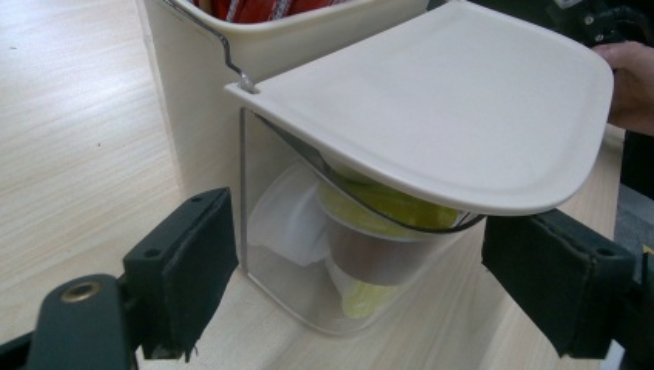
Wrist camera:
Operator: What's the depth to point 162,216?
a: 8 in b: 4 in
Robot: a
Operator: Give me the range from the camera to point 327,20.
a: 7 in b: 14 in c: 10 in d: 5 in
Robot: d
Operator: So how far away from us is point 16,301 in this picture?
a: 24 in b: 6 in c: 12 in d: 46 in
Robot: b
Operator: Tell me by how much point 611,142 is farther from the camera than point 392,255.
a: 10 in b: 17 in
Robot: a
Operator: Find the distance between point 258,59 and the camera.
a: 6 in b: 4 in
Robot: b
Operator: Estimate the camera's range to point 156,48.
a: 10 in b: 5 in c: 7 in d: 15 in
Robot: b
Operator: Calculate the distance from point 162,216 to point 156,48.
a: 3 in b: 4 in c: 1 in d: 2 in
Robot: b
Operator: How far from point 258,59 is point 611,142?
a: 17 in b: 34 in
Robot: a
